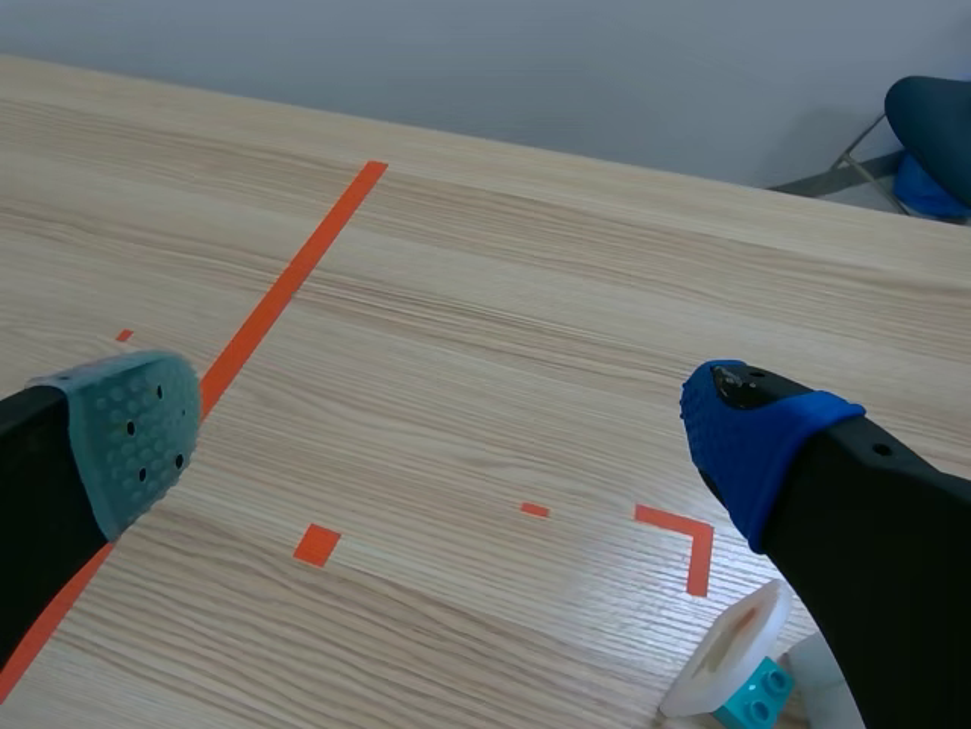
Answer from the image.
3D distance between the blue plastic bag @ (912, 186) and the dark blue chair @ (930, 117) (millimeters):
245
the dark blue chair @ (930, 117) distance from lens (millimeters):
1002
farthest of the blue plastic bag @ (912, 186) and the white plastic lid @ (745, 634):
blue plastic bag
